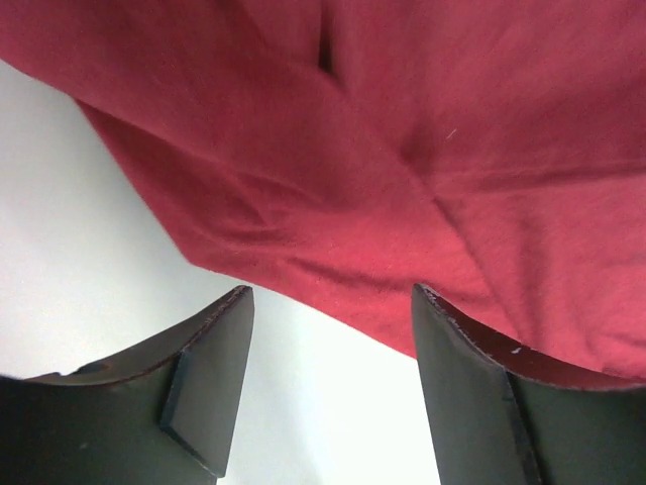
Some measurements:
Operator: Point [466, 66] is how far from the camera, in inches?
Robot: 6.3 in.
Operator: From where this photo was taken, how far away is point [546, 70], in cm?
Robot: 16.4 cm.
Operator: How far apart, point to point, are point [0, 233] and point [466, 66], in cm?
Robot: 21.6 cm.
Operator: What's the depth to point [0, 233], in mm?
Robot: 176 mm.
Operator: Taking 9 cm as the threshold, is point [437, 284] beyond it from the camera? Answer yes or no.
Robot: Yes.
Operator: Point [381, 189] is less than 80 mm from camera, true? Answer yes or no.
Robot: No.
